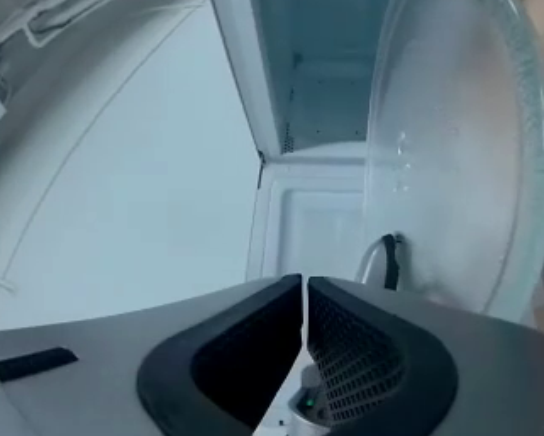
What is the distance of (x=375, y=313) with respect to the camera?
0.256 ft

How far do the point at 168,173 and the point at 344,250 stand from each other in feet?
2.783

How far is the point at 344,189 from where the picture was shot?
13.49 inches

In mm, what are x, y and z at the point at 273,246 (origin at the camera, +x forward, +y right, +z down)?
(336, 2, 37)

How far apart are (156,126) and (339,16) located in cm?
103.2

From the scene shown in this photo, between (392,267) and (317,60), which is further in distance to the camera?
(317,60)

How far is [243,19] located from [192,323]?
21.3cm

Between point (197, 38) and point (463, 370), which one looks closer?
point (463, 370)

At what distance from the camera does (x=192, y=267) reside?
797 mm

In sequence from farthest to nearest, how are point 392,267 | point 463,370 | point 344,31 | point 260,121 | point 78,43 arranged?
point 78,43 > point 344,31 > point 260,121 > point 392,267 > point 463,370

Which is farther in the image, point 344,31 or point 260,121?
point 344,31

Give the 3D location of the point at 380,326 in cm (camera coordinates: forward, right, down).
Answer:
(7.0, 3.0, 3.2)

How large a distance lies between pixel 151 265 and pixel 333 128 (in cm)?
71.4

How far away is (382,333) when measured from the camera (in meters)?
0.068

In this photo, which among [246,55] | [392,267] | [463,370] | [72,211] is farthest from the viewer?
[72,211]

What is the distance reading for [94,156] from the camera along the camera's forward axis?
1094 millimetres

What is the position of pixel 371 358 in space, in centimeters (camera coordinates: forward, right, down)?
(7.2, 2.8, 4.3)

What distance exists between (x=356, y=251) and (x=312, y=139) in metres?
0.172

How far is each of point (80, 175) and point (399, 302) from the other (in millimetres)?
1344

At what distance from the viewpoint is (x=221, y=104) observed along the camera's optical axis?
3.759 feet

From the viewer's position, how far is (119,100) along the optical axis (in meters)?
1.286

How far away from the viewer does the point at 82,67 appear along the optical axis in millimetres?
1610

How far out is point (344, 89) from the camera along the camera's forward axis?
1.356ft
